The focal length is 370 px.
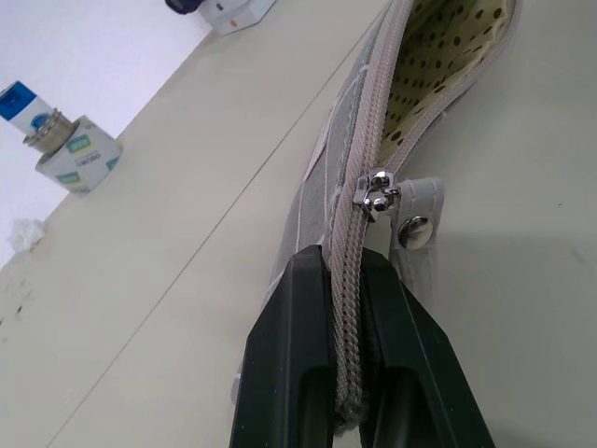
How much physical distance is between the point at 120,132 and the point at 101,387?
1.479 feet

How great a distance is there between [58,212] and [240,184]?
0.391m

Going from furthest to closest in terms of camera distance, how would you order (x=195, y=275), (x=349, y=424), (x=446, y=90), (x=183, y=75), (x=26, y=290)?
(x=183, y=75) > (x=26, y=290) > (x=195, y=275) > (x=446, y=90) > (x=349, y=424)

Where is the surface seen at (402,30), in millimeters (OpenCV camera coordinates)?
(27, -51, 94)

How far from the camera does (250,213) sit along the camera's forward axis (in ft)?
0.823

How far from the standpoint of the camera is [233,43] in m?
0.500

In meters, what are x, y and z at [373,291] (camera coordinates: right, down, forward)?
(0.014, 0.012, 0.068)

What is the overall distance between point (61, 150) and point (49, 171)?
0.036 meters

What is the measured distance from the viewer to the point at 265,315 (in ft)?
0.221

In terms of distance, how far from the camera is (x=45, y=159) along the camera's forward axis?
47.3cm

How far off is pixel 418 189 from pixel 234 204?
0.205 m

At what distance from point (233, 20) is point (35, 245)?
1.360 ft

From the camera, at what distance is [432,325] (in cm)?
6.4

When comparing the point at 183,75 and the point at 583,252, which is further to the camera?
the point at 183,75

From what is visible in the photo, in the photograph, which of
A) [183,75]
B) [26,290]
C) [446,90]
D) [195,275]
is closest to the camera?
[446,90]

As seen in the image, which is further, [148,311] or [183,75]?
[183,75]

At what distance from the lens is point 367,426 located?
6.5cm

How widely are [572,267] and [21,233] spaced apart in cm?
62.0

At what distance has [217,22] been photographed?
0.525m

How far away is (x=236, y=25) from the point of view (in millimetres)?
513

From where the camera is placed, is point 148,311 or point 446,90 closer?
point 446,90

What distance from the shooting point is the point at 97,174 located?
19.10 inches

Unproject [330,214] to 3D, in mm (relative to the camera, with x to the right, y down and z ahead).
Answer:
(7, -3, 82)
